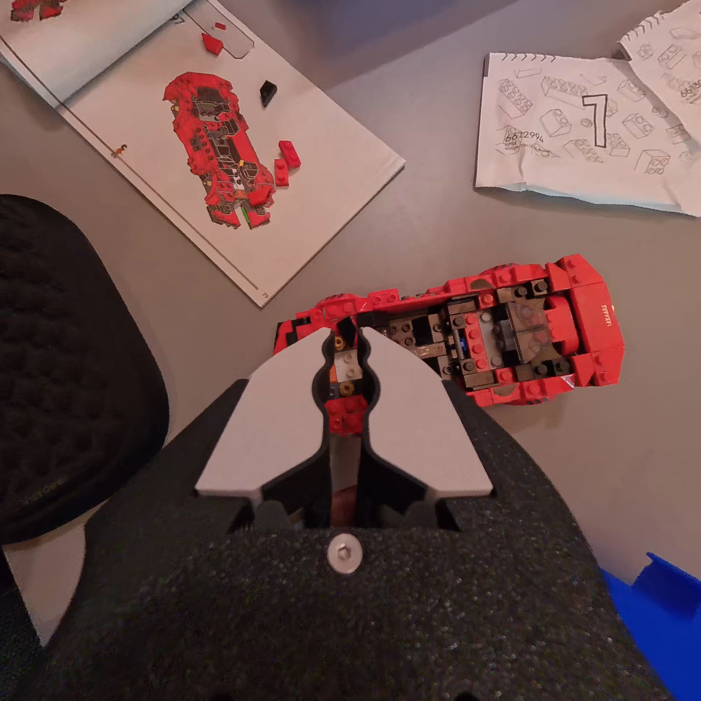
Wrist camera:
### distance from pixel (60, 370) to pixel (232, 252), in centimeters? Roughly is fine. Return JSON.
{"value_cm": 11}

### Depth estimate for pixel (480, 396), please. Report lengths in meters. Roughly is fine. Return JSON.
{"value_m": 0.14}

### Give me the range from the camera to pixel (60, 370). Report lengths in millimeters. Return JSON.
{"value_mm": 152}

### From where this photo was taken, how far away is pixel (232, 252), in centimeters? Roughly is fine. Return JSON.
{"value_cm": 18}

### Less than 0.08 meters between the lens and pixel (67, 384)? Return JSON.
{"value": false}

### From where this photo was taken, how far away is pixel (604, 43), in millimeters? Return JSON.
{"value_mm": 191}

